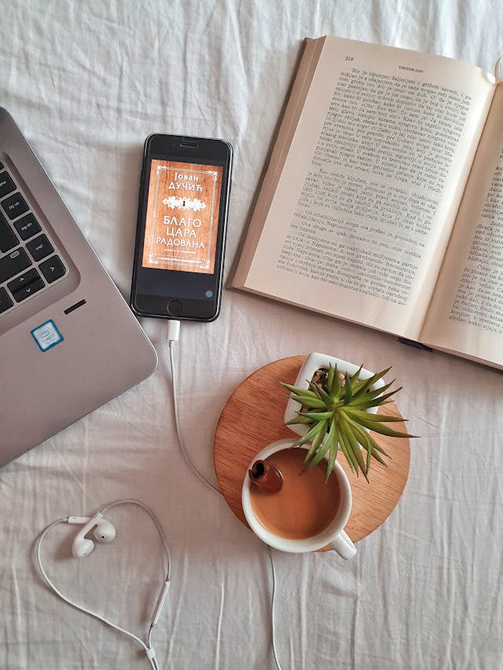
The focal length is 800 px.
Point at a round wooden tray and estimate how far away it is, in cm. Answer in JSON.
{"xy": [268, 426], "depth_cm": 58.1}
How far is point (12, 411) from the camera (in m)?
0.570
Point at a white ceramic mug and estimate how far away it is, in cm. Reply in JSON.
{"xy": [315, 540], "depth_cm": 53.6}
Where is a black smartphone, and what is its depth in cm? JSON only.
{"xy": [181, 227], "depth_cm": 59.9}
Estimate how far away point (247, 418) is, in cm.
58.3
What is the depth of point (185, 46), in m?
0.615
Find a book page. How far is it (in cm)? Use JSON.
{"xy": [371, 185], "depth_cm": 59.3}
